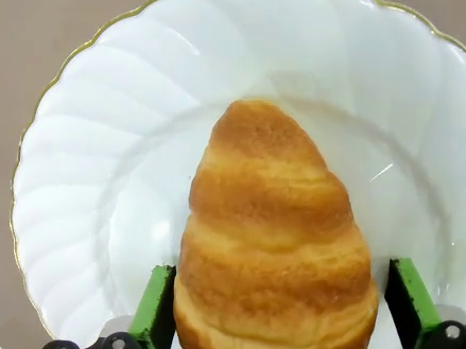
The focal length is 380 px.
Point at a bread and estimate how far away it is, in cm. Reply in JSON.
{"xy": [276, 298], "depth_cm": 10.2}
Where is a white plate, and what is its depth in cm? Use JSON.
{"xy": [419, 134], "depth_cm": 12.0}
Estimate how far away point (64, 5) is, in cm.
12.9
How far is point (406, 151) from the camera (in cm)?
12.4
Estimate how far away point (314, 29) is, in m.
0.113
